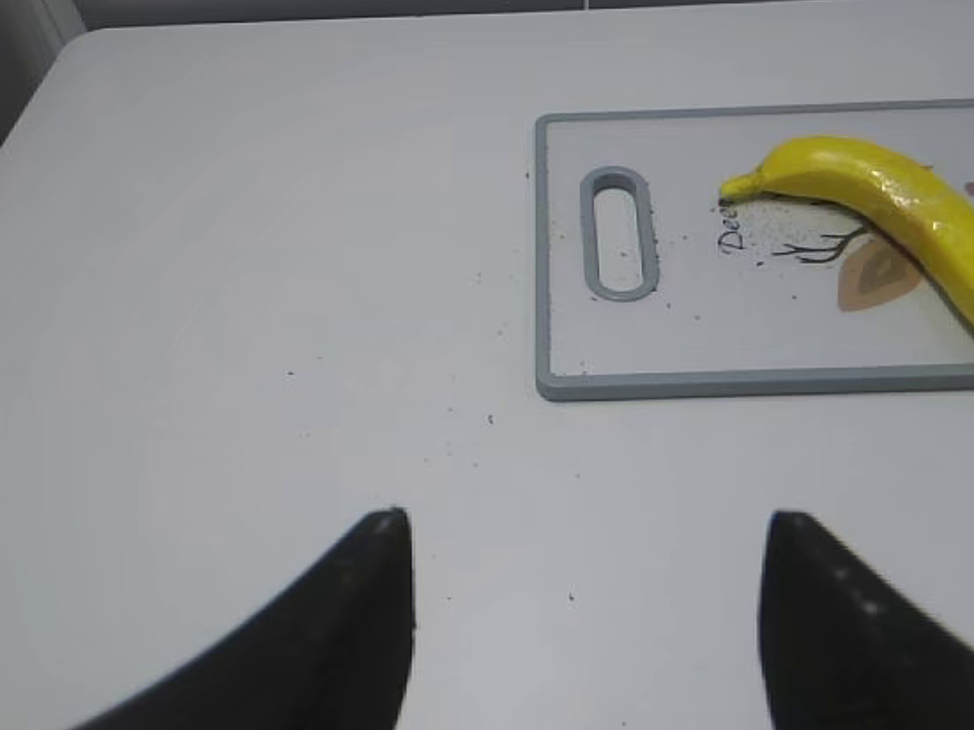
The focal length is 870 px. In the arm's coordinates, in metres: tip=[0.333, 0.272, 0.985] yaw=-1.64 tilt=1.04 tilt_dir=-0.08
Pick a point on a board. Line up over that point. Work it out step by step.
Board: at (768, 296)
Spot straight below the gripper: below the image
Error right in the image ~ 0.104 m
Error up in the image ~ 0.259 m
Image right, in the arm's axes = (cos(yaw), sin(yaw)) = (cos(-1.64), sin(-1.64)) = (-0.069, -0.998)
Image up, in the arm's axes = (-sin(yaw), cos(yaw)) = (0.998, -0.069)
Move = error right * image right + error up * image up = 0.104 * (-0.069, -0.998) + 0.259 * (0.998, -0.069) = (0.251, -0.122) m
New position = tip + move = (0.333, 0.272) + (0.251, -0.122) = (0.584, 0.150) m
Length of the move = sqrt(0.251**2 + (-0.122)**2) = 0.279 m
Already lined up (within 0.02 m)? 0.279 >= 0.02, so no
